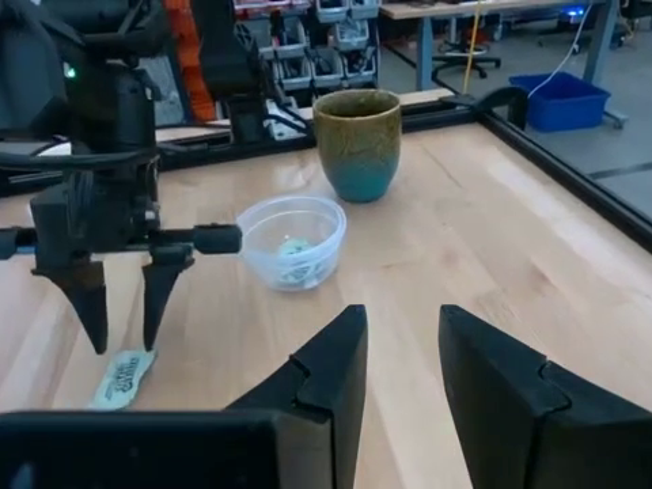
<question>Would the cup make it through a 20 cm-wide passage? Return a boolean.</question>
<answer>true</answer>
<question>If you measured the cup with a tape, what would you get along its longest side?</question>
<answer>13.4 cm</answer>
